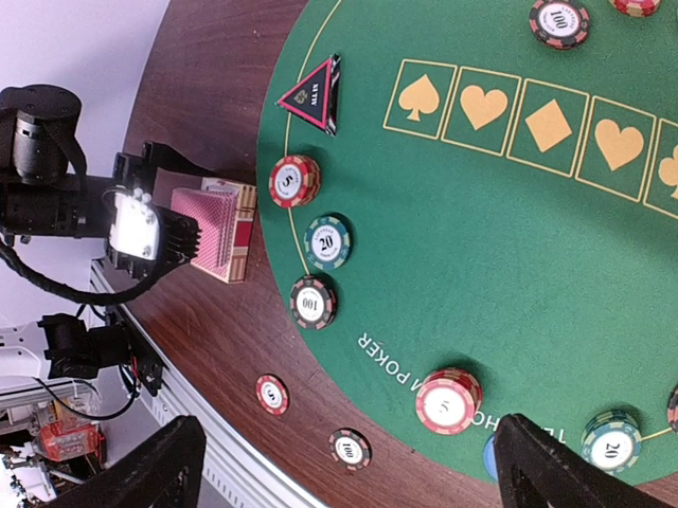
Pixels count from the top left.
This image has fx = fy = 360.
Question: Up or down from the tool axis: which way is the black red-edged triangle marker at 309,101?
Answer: up

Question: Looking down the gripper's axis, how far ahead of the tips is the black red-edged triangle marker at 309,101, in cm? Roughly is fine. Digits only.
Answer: 23

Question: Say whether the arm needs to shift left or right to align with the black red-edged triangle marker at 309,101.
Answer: left

